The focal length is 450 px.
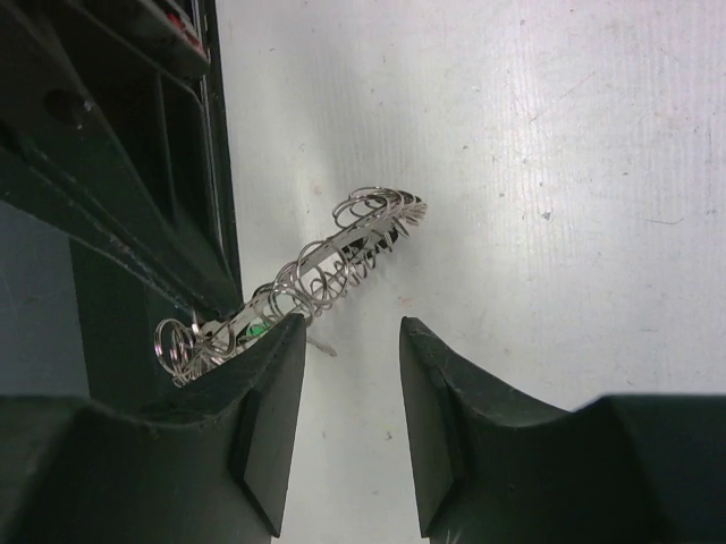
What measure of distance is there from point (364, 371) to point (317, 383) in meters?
0.04

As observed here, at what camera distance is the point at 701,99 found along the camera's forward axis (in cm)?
26.0

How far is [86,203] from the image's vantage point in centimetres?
11.4

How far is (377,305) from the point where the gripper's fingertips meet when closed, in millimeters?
171

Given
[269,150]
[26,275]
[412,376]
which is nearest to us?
[412,376]

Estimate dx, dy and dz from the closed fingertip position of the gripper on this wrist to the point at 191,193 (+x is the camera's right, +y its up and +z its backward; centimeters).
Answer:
(-5.5, 4.5, -0.4)

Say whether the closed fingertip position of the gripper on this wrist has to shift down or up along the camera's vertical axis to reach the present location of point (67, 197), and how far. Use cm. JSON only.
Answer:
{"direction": "up", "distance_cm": 3.7}

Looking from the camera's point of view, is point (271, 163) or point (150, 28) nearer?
point (150, 28)

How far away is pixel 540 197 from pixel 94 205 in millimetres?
254

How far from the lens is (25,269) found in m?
0.39

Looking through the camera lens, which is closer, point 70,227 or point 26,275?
point 70,227

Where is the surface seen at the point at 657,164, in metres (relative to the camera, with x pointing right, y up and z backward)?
(0.180, 0.064, -0.269)

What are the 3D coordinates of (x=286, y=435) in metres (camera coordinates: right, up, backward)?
(-0.019, -0.042, -0.112)

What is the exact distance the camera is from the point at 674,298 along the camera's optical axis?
273 mm

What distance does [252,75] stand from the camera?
1.069 feet

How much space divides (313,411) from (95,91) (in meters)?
0.27

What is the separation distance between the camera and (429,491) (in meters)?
0.09

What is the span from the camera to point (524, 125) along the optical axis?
0.933 ft

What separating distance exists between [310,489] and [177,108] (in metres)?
0.30

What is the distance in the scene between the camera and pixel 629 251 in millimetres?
277

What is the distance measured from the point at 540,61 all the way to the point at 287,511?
375mm

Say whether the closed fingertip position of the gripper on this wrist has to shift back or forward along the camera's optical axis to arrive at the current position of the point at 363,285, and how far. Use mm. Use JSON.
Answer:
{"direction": "forward", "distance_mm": 171}

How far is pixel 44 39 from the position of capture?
8.9 cm

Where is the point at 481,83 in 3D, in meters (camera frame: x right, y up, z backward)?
(0.078, 0.122, -0.288)

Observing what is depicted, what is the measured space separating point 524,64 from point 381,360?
0.22 m

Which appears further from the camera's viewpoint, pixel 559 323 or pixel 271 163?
pixel 271 163

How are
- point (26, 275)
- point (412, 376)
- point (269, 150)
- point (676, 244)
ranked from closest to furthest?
point (412, 376) < point (676, 244) < point (269, 150) < point (26, 275)
